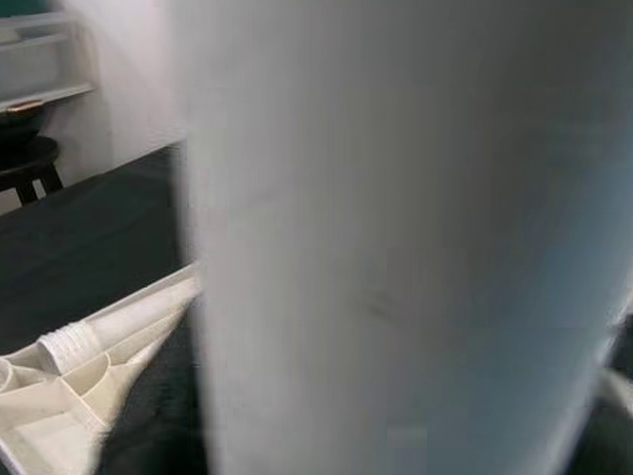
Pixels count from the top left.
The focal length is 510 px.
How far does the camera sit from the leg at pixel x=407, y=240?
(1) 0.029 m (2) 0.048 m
(2) 0.048 m
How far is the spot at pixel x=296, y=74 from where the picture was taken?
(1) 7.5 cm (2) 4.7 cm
(2) 4.7 cm
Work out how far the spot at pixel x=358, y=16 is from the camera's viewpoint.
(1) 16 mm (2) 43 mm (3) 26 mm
(2) 43 mm
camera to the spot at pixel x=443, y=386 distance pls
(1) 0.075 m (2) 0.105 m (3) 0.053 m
(3) 0.053 m
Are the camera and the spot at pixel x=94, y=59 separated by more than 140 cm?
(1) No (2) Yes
(1) No
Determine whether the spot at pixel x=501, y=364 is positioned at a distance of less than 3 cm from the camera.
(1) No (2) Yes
(1) No
